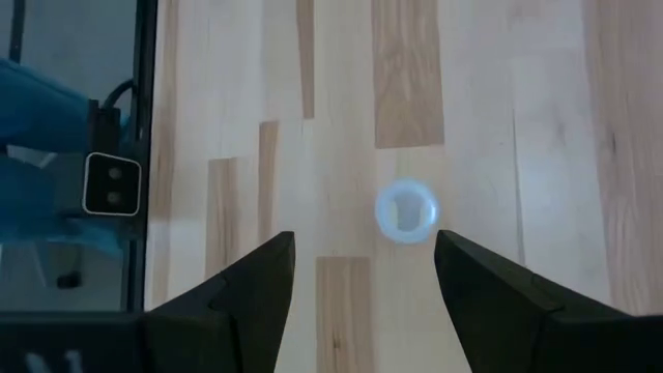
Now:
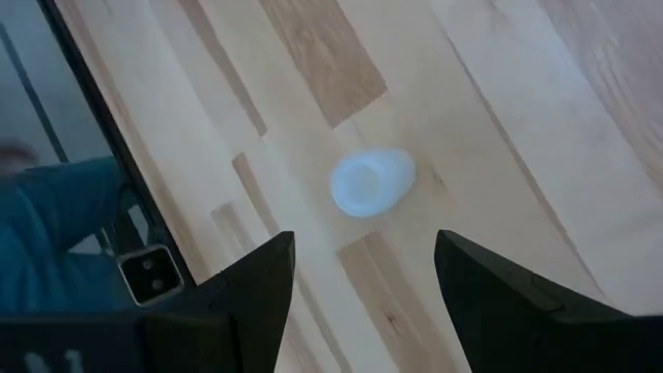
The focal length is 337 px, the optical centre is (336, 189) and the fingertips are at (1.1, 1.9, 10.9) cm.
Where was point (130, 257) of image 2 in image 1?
[101, 155]
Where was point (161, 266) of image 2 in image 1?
[125, 182]
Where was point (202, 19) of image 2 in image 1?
[308, 1]
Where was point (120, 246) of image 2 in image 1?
[94, 143]
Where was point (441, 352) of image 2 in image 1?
out of view
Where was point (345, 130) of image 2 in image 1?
[387, 155]
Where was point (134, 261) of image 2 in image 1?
[103, 162]
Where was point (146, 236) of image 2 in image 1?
[125, 146]
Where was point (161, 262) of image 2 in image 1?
[127, 178]
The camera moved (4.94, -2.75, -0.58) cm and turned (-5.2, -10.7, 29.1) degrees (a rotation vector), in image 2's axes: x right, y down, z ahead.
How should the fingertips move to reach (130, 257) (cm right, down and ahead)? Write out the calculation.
Match in image 1: (101, 155)
Lens distortion: small
With the camera's turn undone = (101, 155) rotated by (5.2, 10.7, -29.1) degrees = (187, 222)
Parallax in x = 187 - 130 = 57 px
Pixels from centre = 187 - 336 = -149 px
Depth = (focal length * move right - pixels from centre * move ahead) / parallax = (337 * 4.94 - (-149) * (-0.58)) / 57 = (1664.78 - 86.42) / 57 = 1578.36 / 57 = 27.7 cm
Right of the camera: about -17.2 cm
Down from the camera: about 5.7 cm
Offset = (right, down, depth) - fingertips = (-17.2, 5.7, 27.7) - (1.1, 1.9, 10.9) = (-18.3, 3.8, 16.8) cm
Between the fingers? no
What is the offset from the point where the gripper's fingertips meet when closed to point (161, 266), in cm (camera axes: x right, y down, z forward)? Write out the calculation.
Match in image 1: (125, 182)
Lens distortion: small
With the camera's turn undone = (125, 182) rotated by (5.2, 10.7, -29.1) degrees = (216, 234)
Parallax in x = 216 - 161 = 55 px
Pixels from centre = 216 - 336 = -120 px
Depth = (focal length * move right - pixels from centre * move ahead) / parallax = (337 * 4.94 - (-120) * (-0.58)) / 55 = (1664.78 - 69.6) / 55 = 1595.18 / 55 = 29.0 cm
Right of the camera: about -15.4 cm
Down from the camera: about 6.7 cm
Offset = (right, down, depth) - fingertips = (-15.4, 6.7, 29.0) - (1.1, 1.9, 10.9) = (-16.5, 4.8, 18.1) cm
Between the fingers? no
